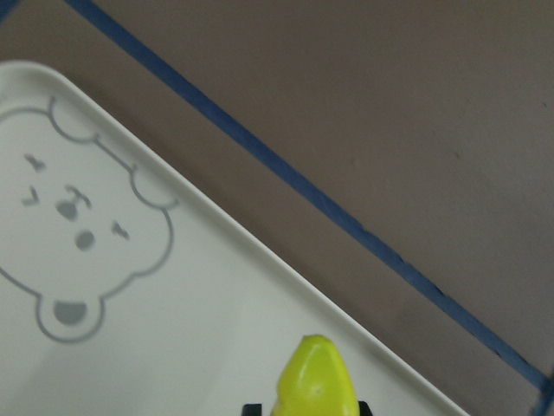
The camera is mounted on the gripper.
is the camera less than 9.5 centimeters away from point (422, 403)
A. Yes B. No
B

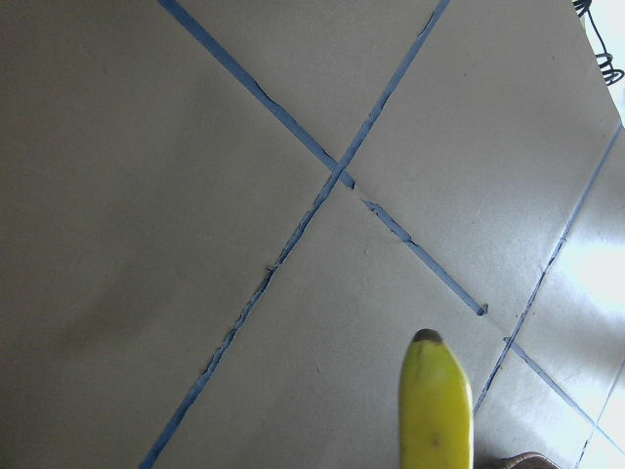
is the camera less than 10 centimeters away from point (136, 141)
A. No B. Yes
A

